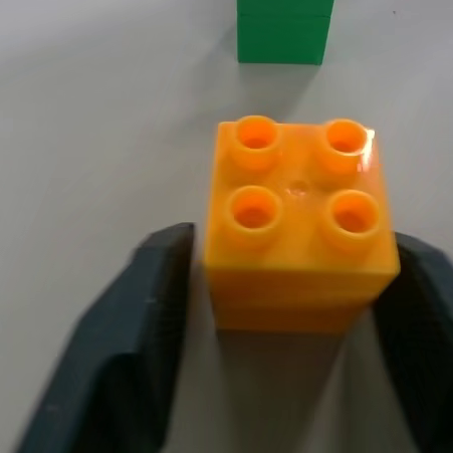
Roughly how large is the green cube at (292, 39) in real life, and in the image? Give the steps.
Real size: about 3.1 cm
Edge pixels: (237, 39), (325, 40)
Size in pixels = sqrt((325 - 237)^2 + (40 - 39)^2) = 88 px
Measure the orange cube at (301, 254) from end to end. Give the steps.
Real size: about 4.7 cm
Edge pixels: (299, 331), (306, 125)
Size in pixels = sqrt((306 - 299)^2 + (331 - 125)^2) = 206 px
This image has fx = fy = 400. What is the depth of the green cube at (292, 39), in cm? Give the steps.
Distance = focal length * real size / size in pixels = 400 * 3.1 / 88 = 14.1 cm
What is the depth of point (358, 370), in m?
0.087
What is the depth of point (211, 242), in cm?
7.2
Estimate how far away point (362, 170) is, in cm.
8.1
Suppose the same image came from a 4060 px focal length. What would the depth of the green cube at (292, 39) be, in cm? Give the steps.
Distance = focal length * real size / size in pixels = 4060 * 3.1 / 88 = 143.0 cm
